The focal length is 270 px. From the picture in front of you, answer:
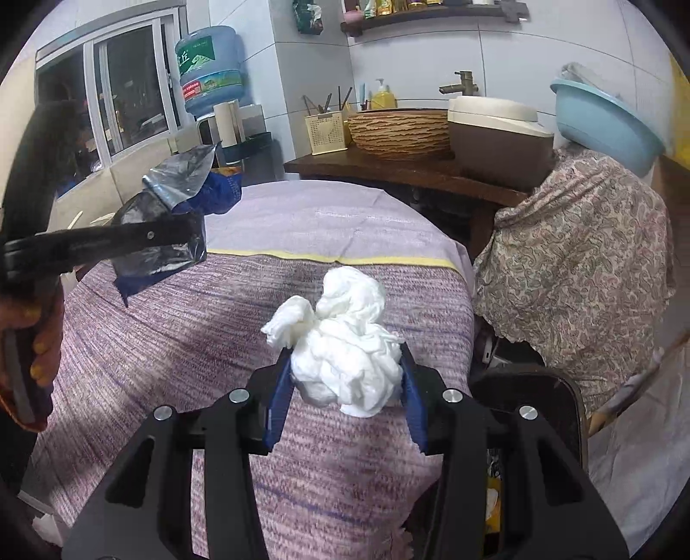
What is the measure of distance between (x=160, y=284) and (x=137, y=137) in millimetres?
1049

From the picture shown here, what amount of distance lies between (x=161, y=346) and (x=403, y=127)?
0.669 m

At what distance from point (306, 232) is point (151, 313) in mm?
250

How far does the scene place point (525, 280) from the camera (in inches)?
19.82

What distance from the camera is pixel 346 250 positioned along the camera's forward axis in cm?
33.1

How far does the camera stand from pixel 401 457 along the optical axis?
0.452 feet

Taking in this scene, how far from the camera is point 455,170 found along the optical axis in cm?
55.9

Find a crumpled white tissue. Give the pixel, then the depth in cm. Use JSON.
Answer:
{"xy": [345, 344], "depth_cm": 10.5}

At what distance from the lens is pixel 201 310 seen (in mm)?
274

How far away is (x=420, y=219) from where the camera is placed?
367 millimetres

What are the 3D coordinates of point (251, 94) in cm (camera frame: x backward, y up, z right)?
(-85.6, 76.3, -39.2)

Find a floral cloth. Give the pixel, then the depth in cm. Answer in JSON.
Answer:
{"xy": [573, 258], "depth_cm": 40.6}

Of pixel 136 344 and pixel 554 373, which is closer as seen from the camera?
pixel 136 344

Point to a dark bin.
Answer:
(530, 400)

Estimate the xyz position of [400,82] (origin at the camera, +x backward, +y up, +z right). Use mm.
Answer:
(-848, 795, 223)

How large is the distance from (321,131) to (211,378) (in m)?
0.907

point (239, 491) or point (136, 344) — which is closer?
point (239, 491)

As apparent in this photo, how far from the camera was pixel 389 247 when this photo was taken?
320 millimetres

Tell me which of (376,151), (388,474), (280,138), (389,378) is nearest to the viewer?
(389,378)

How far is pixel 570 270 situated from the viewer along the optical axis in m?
0.424
